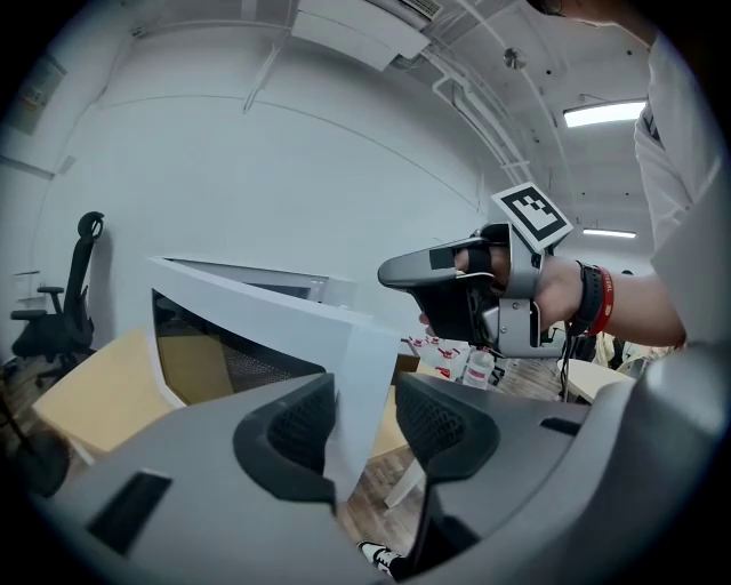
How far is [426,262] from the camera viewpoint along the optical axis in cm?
15.2

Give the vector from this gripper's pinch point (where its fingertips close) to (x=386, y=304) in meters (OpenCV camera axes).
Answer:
(0.178, 0.097, 1.466)

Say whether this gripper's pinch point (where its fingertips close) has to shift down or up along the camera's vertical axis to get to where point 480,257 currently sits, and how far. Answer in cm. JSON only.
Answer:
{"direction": "up", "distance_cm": 8.2}

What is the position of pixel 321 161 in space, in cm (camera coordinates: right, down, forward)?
(-34.4, -97.1, 113.8)

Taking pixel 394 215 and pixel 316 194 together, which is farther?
pixel 394 215

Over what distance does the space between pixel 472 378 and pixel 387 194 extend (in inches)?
85.44

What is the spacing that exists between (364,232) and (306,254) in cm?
50.1

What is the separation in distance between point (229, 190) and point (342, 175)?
0.84 meters

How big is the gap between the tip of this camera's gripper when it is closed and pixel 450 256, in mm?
111

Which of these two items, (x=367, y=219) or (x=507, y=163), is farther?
(x=507, y=163)

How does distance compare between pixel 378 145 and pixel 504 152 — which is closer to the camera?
pixel 378 145

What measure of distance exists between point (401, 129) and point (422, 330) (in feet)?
7.06

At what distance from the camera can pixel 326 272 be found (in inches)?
50.72

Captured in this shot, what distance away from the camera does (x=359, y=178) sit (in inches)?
50.81

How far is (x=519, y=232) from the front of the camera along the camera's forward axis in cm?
12.7

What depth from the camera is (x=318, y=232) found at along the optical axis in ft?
4.00

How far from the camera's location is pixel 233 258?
3.257 feet

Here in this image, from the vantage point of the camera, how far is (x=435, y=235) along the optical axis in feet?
5.71

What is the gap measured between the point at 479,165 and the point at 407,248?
2019mm

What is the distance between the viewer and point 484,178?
2.10 metres

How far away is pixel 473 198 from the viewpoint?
1992 millimetres

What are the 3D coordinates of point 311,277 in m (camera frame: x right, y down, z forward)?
(-0.135, -0.027, 0.414)

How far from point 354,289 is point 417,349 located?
4.435 feet

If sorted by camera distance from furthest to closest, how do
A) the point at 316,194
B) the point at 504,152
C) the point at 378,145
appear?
the point at 504,152 → the point at 378,145 → the point at 316,194

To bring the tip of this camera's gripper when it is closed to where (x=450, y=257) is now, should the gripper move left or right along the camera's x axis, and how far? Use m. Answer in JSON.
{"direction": "right", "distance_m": 0.067}

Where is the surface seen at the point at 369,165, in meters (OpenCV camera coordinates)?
(0.027, -1.057, 1.308)

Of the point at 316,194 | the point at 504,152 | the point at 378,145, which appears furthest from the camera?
the point at 504,152
